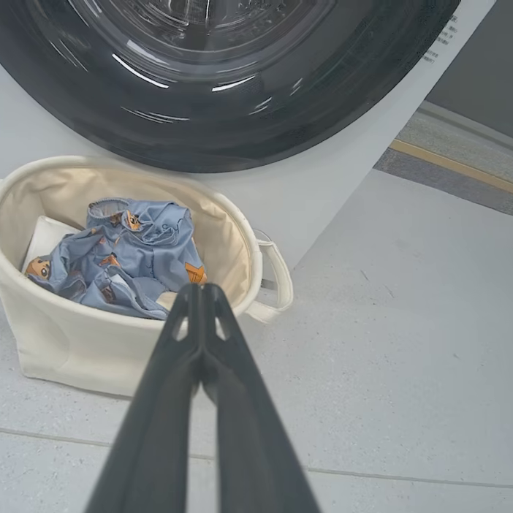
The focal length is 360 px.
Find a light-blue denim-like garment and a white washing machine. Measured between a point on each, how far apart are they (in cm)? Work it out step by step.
Light-blue denim-like garment: at (124, 238), depth ≈ 42.2 cm
White washing machine: at (254, 96), depth ≈ 41.2 cm
Gap in the image plane ≈ 22.5 cm
Depth gap = 42.2 − 41.2 = 1.0 cm
Total distance = √(gap in the image plane² + depth gap²) = √(22.5² + 1.0²) = 22.5 cm
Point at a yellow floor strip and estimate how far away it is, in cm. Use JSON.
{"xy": [462, 169], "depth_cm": 121.9}
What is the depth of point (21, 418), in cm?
43.5
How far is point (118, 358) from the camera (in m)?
0.392
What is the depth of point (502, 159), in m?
1.379
